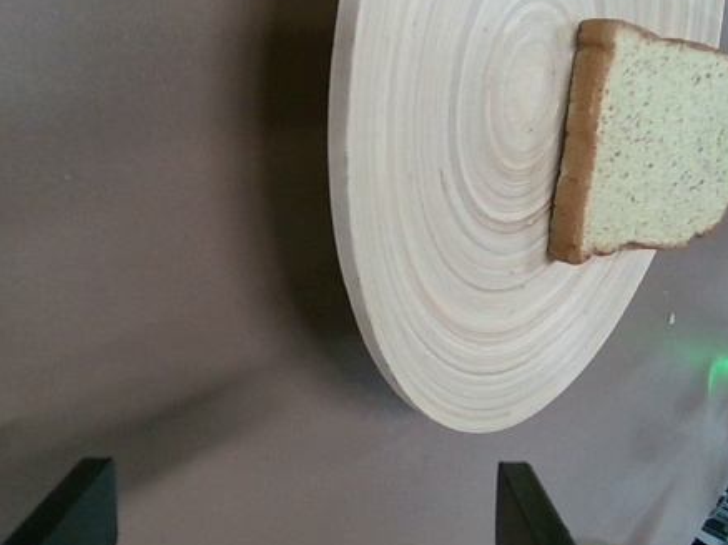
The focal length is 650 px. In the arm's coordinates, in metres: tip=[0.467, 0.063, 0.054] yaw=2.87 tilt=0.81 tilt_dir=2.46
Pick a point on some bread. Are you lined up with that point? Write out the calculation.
Bread: at (660, 120)
Going straight down, the gripper lands at: (194, 387)
Gap right in the picture: about 0.251 m
Gap up in the picture: about 0.049 m
Picture right, in the arm's axes = (cos(yaw), sin(yaw)) = (cos(2.87), sin(2.87)) = (-0.963, 0.268)
Picture up, in the arm's axes = (-sin(yaw), cos(yaw)) = (-0.268, -0.963)
Move = gap right * picture right + gap up * picture up = 0.251 * (-0.963, 0.268) + 0.049 * (-0.268, -0.963) = (-0.255, 0.020) m
Target = tip + move = (0.467, 0.063) + (-0.255, 0.020) = (0.212, 0.083) m
Length of the move = sqrt((-0.255)^2 + 0.020^2) = 0.256 m
Lined up (within 0.02 m)? 0.256 >= 0.02, so no
